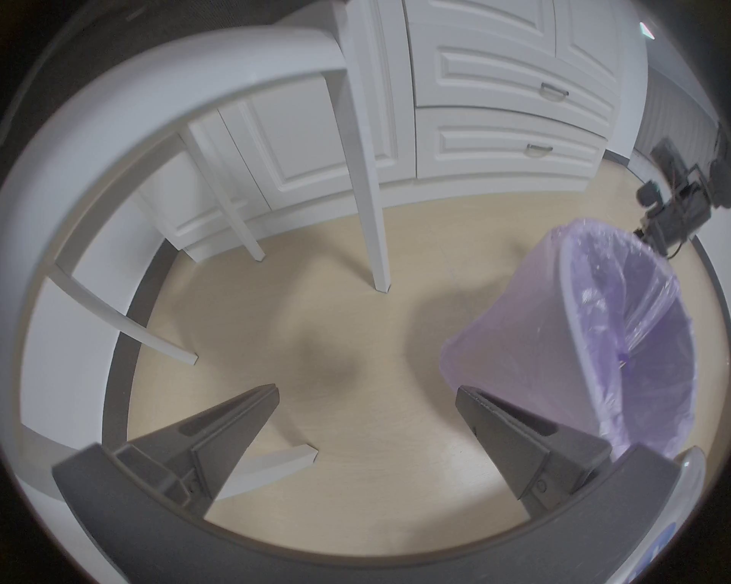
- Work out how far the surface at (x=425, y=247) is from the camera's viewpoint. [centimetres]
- 44.8 cm
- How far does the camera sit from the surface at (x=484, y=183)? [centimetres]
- 49.6 cm
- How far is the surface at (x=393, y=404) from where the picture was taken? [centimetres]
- 28.5 cm
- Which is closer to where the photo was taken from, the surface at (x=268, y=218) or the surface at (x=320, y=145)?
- the surface at (x=320, y=145)
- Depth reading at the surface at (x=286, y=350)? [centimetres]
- 36.5 cm
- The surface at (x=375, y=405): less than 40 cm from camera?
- yep
